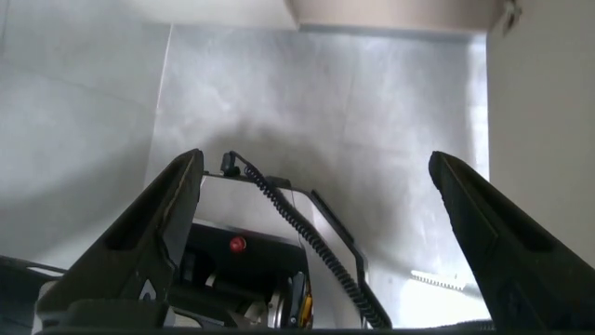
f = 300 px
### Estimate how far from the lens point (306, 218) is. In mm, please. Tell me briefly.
Point (306, 218) sits 528 millimeters from the camera.

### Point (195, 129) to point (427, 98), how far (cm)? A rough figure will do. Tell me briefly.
Between point (195, 129) and point (427, 98), the distance is 60 centimeters.

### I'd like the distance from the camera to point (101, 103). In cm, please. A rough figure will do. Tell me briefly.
Point (101, 103) sits 73 centimeters from the camera.

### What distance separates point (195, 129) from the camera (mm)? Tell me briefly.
The estimated depth of point (195, 129) from the camera is 849 millimeters.

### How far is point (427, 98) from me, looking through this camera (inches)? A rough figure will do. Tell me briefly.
The depth of point (427, 98) is 27 inches.

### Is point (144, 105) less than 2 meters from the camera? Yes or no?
Yes.

